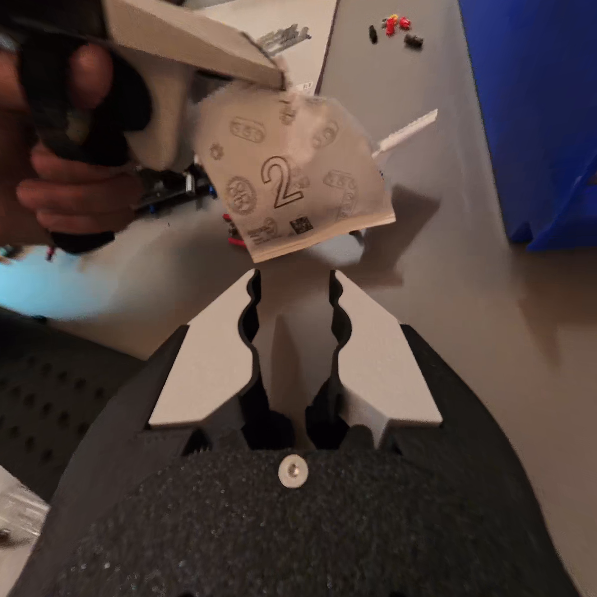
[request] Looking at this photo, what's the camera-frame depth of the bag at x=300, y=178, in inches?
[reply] I'd estimate 4.8 inches.
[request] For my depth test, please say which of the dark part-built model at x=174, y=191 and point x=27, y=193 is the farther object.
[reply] My answer is the dark part-built model at x=174, y=191.
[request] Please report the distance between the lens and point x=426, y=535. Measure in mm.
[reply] Maybe 42 millimetres.
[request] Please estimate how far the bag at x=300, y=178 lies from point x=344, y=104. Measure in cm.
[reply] 14.8 centimetres or so.
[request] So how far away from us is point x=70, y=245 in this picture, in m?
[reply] It's 0.160 metres away.
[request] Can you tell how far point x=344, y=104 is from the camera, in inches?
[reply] 8.5 inches.
